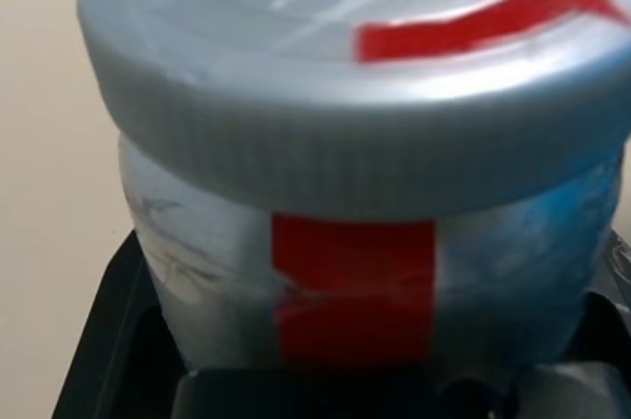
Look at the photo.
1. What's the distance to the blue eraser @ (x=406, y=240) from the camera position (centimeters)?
no blue eraser visible
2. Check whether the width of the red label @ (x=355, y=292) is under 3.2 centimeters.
yes
